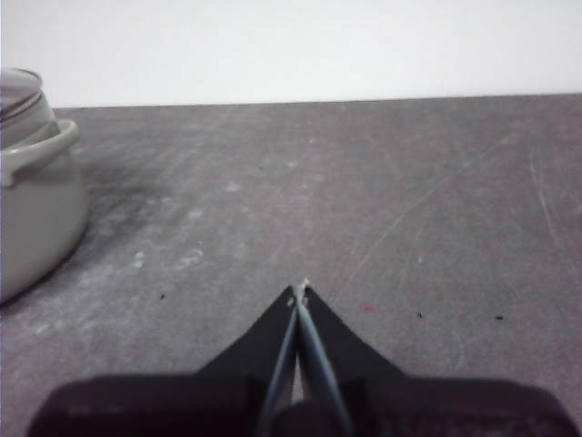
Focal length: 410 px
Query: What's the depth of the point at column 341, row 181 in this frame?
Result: I'd estimate 46.7 cm.
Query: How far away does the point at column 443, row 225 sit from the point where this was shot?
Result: The camera is 37.8 cm from the point at column 443, row 225.
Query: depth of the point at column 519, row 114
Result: 60.7 cm or so.
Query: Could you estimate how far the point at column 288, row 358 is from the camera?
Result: That's 10.6 cm.
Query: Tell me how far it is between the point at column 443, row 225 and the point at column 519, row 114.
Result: Approximately 33.9 cm.
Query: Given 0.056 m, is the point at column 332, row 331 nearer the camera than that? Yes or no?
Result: no
